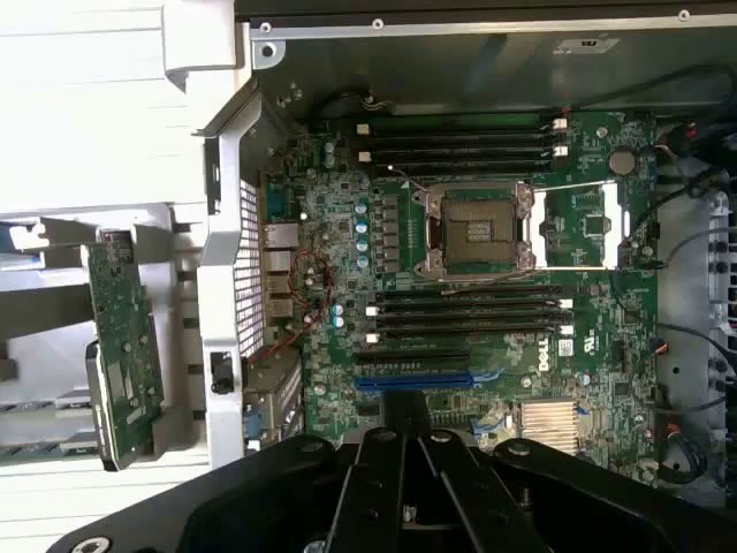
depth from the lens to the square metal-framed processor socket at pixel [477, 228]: 356mm
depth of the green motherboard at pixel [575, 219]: 357mm
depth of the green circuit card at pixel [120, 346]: 317mm
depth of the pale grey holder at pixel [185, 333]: 385mm
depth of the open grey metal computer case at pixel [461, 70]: 274mm
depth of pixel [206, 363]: 209mm
